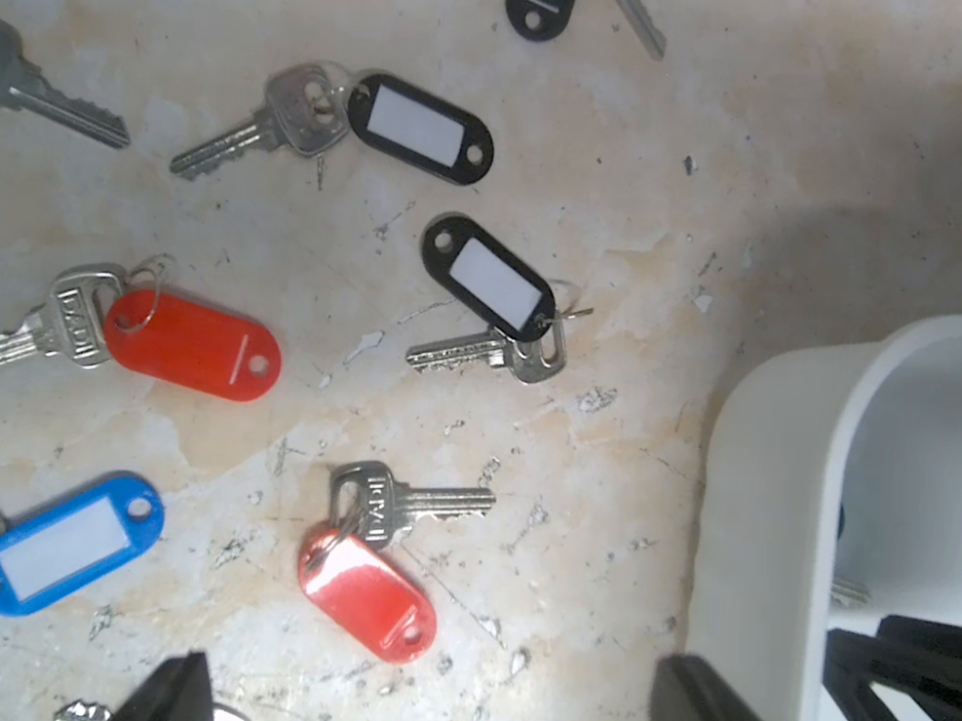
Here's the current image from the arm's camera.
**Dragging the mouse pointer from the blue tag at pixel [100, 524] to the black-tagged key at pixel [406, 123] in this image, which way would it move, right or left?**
right

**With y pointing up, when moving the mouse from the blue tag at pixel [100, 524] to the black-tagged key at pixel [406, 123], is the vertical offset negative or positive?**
positive

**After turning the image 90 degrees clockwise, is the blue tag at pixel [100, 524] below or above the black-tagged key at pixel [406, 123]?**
above

